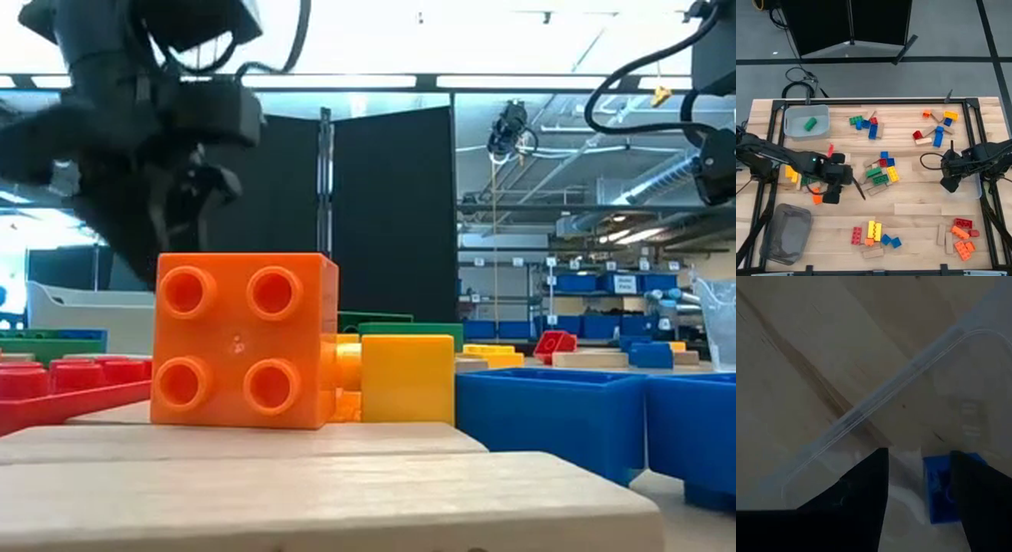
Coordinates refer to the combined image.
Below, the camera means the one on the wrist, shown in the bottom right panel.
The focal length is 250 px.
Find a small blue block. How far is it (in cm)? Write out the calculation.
Pixel: (943, 498)
Opposite edges: (936, 456), (945, 522)
Size in pixels = √((945 − 936)² + (522 − 456)²) = 67 px
Real size ≈ 3.8 cm
Depth = focal length × real size ÷ size in pixels = 250 × 3.8 ÷ 67 = 14.2 cm
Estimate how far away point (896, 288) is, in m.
0.141
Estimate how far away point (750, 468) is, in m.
0.158
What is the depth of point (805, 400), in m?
0.151
